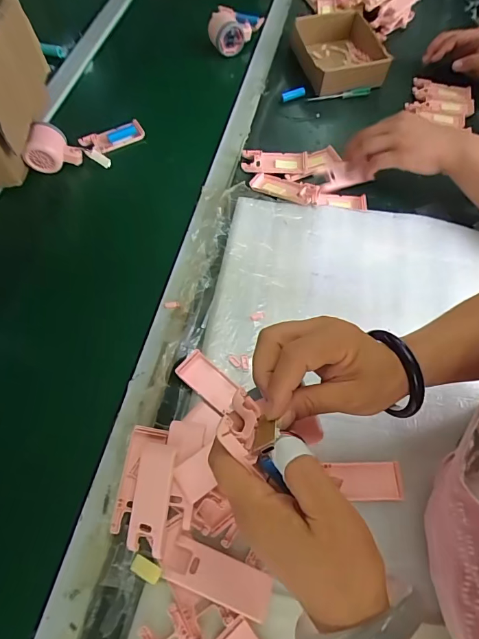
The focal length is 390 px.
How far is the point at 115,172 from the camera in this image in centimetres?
66.5

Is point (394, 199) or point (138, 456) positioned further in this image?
point (394, 199)

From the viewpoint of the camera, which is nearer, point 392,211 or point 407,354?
point 407,354

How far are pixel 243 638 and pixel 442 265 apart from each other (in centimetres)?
51.0

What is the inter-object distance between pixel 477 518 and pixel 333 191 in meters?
0.493

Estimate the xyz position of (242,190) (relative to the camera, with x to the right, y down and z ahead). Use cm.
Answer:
(0.5, -19.6, 59.1)

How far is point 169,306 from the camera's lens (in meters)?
0.516

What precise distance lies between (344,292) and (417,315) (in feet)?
0.326

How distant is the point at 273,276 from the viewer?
537 millimetres

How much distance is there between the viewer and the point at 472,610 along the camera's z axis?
236 mm

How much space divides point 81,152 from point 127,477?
0.489m

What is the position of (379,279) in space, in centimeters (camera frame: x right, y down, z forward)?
(19.9, -5.6, 55.0)

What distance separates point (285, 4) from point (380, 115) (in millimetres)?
322

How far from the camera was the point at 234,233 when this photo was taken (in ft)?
1.830

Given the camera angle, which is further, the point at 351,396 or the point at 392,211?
the point at 392,211

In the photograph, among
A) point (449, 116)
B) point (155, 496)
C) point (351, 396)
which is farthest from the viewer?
point (449, 116)

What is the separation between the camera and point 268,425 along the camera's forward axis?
24.5cm

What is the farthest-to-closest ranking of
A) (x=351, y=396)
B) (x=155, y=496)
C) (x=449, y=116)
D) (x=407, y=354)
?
(x=449, y=116) → (x=155, y=496) → (x=407, y=354) → (x=351, y=396)

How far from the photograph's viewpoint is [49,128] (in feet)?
1.923

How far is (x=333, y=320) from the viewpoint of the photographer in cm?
27.4

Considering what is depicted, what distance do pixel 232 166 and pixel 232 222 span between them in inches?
5.52

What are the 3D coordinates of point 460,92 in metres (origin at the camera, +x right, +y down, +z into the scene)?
(0.416, -0.428, 0.730)

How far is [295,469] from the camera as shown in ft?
0.696
